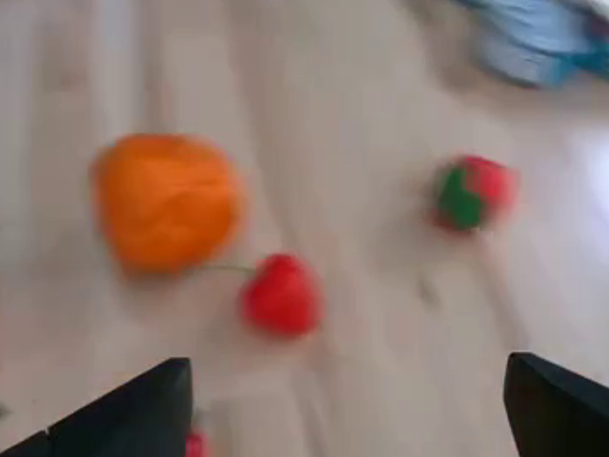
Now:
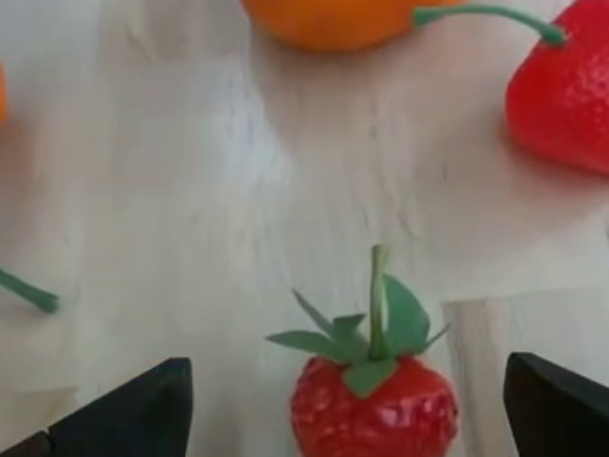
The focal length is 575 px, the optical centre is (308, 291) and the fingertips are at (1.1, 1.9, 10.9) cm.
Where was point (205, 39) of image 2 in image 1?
[87, 261]
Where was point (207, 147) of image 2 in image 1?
[90, 322]
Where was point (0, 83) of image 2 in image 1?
out of view
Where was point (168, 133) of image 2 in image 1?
[68, 315]
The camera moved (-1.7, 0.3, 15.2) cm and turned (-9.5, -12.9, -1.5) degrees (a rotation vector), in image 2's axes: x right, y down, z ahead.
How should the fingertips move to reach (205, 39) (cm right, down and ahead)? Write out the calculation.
Same point in image 1: (87, 261)
Lens distortion: small
With the camera's turn undone = (87, 261) rotated by (9.5, 12.9, 1.5) degrees = (225, 164)
Shift in y = 164 - 39 = 125 px
Pixels from centre = 164 - 291 = -127 px
Depth = (focal length · move down - pixels from centre · move ahead) / shift = (575 · 0.3 - (-127) · 15.2) / 125 = (172.5 - (-1930.4)) / 125 = 2102.9 / 125 = 16.8 cm
Right of the camera = (x - centre x) · depth / focal length = (205 - 308) · 16.8 / 575 = -3.0 cm
Down from the camera = (y - centre y) · depth / focal length = (39 - 291) · 16.8 / 575 = -7.4 cm
From the fingertips = (right, down, depth) - fingertips = (-3.0, -7.4, 16.8) - (1.1, 1.9, 10.9) = (-4.1, -9.3, 5.9) cm
Between the fingers? no
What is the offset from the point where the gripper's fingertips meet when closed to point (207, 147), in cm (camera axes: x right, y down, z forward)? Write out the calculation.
Same point in image 1: (90, 322)
Lens distortion: small
With the camera's turn undone = (90, 322) rotated by (9.5, 12.9, 1.5) degrees = (229, 223)
Shift in y = 223 - 147 = 76 px
Pixels from centre = 223 - 291 = -68 px
Depth = (focal length · move down - pixels from centre · move ahead) / shift = (575 · 0.3 - (-68) · 15.2) / 76 = (172.5 - (-1033.6)) / 76 = 1206.1 / 76 = 15.9 cm
Right of the camera = (x - centre x) · depth / focal length = (207 - 308) · 15.9 / 575 = -2.8 cm
Down from the camera = (y - centre y) · depth / focal length = (147 - 291) · 15.9 / 575 = -4.0 cm
From the fingertips = (right, down, depth) - fingertips = (-2.8, -4.0, 15.9) - (1.1, 1.9, 10.9) = (-3.9, -5.9, 5.0) cm
Between the fingers? no
